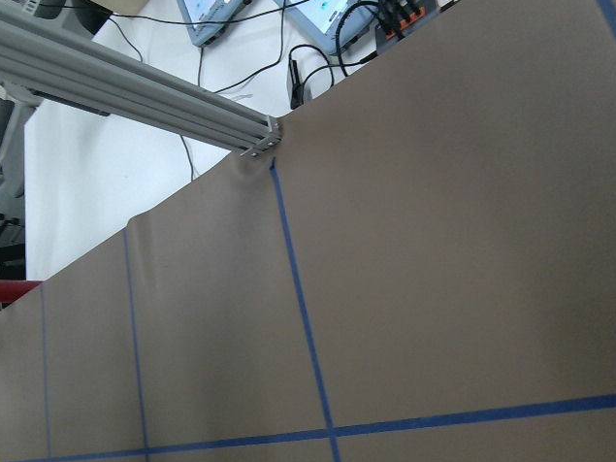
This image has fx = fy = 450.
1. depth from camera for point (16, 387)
1.131 meters
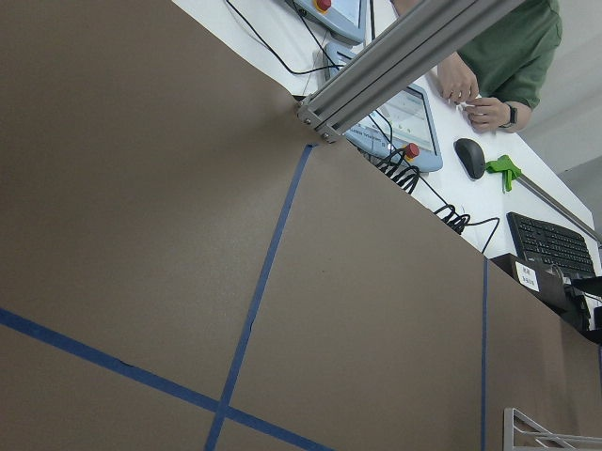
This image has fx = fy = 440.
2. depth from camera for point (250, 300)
0.449 meters
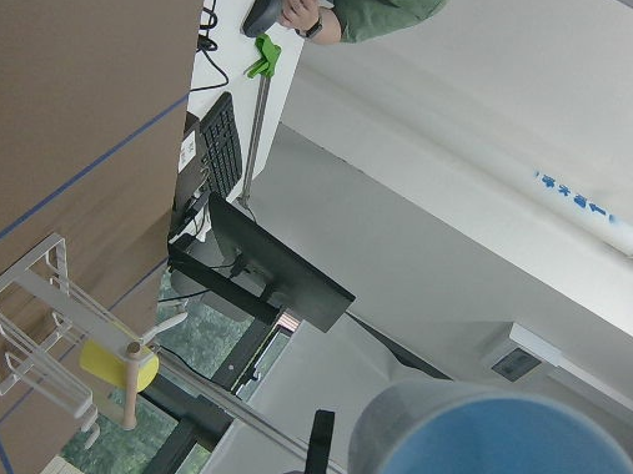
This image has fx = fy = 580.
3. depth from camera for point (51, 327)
0.819 meters
